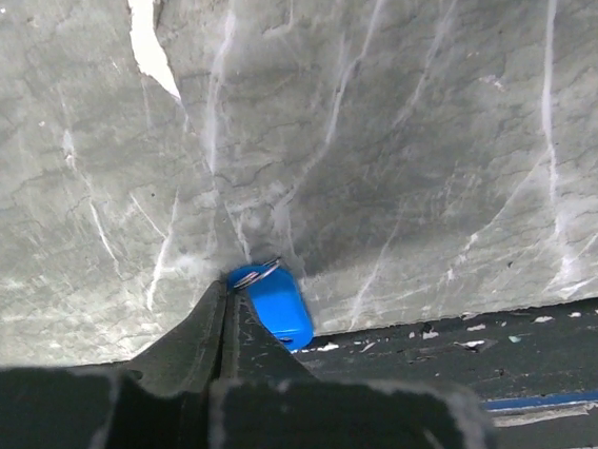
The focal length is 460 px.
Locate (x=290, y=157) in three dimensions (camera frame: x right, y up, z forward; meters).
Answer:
(-0.003, 0.017, 0.118)

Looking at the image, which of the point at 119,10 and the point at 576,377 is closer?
the point at 119,10

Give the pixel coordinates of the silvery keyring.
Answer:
(256, 271)

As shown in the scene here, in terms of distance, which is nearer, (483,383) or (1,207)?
(1,207)

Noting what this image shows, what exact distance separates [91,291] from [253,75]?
0.096m

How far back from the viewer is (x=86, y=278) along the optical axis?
0.145 metres

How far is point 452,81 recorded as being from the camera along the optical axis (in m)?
0.107

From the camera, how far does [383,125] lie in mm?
113

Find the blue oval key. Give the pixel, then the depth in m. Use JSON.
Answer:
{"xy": [280, 308], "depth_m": 0.151}

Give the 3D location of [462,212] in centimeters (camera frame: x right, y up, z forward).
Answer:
(4.6, 0.3, 13.4)

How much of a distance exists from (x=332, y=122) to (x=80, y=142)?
6.3 cm

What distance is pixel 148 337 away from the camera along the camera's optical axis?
169 millimetres

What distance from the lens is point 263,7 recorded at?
9.3 cm

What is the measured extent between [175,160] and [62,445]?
3.72 inches

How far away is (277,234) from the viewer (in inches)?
5.34

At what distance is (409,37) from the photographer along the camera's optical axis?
0.326ft

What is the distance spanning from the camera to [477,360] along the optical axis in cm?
18.6

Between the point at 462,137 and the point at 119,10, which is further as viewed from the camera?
the point at 462,137

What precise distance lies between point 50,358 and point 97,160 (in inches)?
4.30
